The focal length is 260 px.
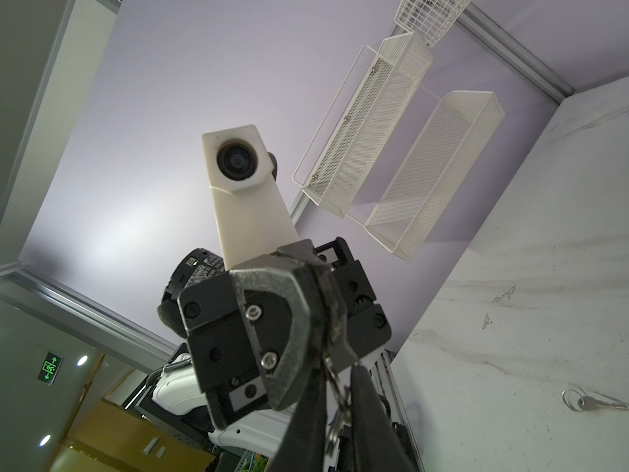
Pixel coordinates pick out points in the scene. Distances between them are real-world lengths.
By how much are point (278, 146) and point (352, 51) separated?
25.6 centimetres

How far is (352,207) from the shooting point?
638 millimetres

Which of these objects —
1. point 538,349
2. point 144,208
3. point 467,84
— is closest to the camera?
point 538,349

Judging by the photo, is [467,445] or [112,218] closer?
[467,445]

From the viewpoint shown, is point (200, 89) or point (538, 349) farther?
point (200, 89)

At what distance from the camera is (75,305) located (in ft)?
2.403

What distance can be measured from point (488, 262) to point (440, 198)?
0.534ft

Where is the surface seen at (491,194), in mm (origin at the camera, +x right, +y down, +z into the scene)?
(436, -97, 615)

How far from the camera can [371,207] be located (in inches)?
25.01

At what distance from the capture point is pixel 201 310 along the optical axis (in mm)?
136

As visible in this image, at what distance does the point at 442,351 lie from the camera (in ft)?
1.705

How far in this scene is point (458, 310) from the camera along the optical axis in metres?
0.528

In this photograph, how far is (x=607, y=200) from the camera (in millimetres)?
349

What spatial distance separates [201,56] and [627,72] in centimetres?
84.6

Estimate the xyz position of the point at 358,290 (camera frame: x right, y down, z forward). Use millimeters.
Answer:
(28, 32, 168)

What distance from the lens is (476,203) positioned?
622 mm

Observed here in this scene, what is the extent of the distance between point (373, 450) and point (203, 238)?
0.680 m
